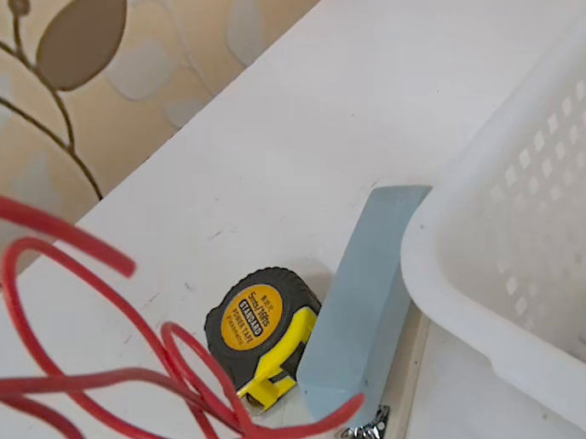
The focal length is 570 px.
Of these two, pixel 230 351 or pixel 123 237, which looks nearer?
pixel 230 351

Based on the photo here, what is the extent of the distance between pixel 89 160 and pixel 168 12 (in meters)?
0.15

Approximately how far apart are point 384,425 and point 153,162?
13.69 inches

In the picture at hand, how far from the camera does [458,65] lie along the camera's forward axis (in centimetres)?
45.8

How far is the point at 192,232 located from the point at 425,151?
7.26 inches

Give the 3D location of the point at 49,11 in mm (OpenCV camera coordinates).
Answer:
(-208, -162, 534)

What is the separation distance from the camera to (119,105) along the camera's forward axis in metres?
0.60

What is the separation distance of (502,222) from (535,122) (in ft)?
0.13

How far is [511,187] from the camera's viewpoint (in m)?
0.24

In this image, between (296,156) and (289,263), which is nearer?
(289,263)

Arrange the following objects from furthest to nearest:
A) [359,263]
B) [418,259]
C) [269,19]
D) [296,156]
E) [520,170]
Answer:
1. [269,19]
2. [296,156]
3. [359,263]
4. [520,170]
5. [418,259]

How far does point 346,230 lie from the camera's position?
39.1cm

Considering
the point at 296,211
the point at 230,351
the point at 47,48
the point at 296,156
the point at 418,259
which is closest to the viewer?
the point at 418,259

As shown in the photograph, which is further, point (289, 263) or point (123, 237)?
point (123, 237)

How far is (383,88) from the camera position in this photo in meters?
0.48

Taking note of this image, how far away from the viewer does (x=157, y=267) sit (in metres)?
0.45

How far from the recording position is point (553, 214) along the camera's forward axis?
263 millimetres

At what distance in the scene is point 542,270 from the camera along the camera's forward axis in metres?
0.27

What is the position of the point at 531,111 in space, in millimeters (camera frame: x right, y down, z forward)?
(100, -40, 246)

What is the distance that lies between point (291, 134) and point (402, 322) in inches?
9.49

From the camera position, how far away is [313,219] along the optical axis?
0.41 metres

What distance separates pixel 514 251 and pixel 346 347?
0.08 meters

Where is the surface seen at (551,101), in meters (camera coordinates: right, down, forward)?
(0.109, -0.045, 0.250)
